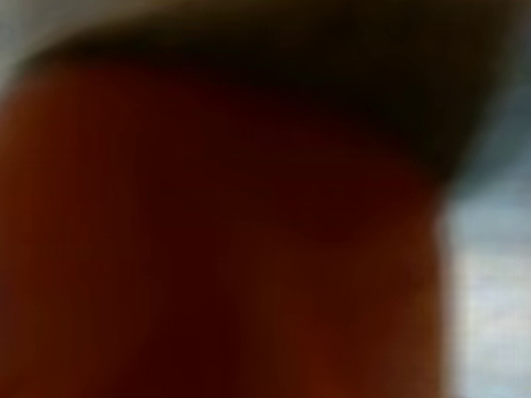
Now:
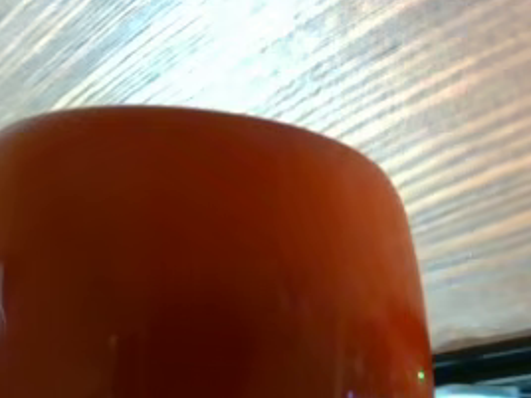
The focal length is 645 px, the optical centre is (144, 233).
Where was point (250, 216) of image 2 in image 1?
moved
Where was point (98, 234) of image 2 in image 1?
moved
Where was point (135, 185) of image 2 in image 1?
moved
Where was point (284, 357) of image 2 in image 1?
on the gripper
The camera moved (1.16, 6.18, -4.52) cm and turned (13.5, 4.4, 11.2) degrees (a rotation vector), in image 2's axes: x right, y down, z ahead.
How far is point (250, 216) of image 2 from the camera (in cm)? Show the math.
Same point in image 1: it moved, so can't triangulate
Depth by eye ~ 6.5 cm
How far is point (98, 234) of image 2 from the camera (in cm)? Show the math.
Same point in image 1: it moved, so can't triangulate
Depth by eye ~ 6.4 cm
